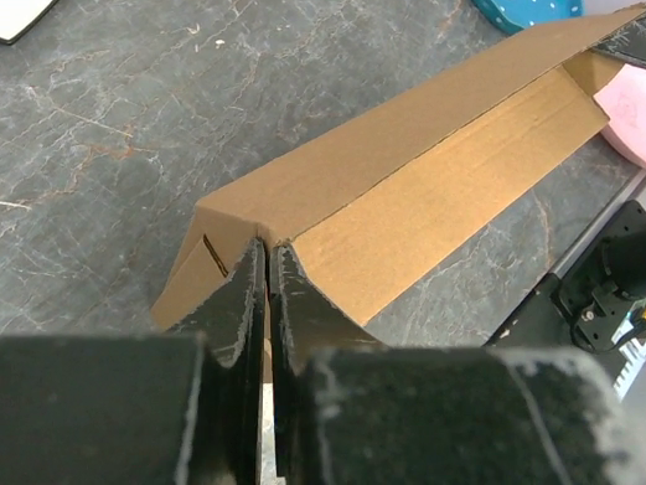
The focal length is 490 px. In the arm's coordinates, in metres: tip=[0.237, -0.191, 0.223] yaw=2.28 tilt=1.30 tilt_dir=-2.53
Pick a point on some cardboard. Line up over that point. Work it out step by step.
Cardboard: at (382, 196)
Where the gripper would land: (165, 330)
Gap right in the picture ~ 0.064 m
Gap up in the picture ~ 0.039 m
Picture right, in the arm's axes = (cos(yaw), sin(yaw)) = (cos(2.28), sin(2.28)) = (-0.651, 0.759)
Picture up, in the arm's axes = (-sin(yaw), cos(yaw)) = (-0.759, -0.651)
Move = gap right * picture right + gap up * picture up = 0.064 * (-0.651, 0.759) + 0.039 * (-0.759, -0.651) = (-0.071, 0.023) m
New position = tip + move = (0.237, -0.191) + (-0.071, 0.023) = (0.166, -0.168) m
Length of the move = sqrt((-0.071)**2 + 0.023**2) = 0.075 m
Already lined up (within 0.02 m)? 0.075 >= 0.02, so no
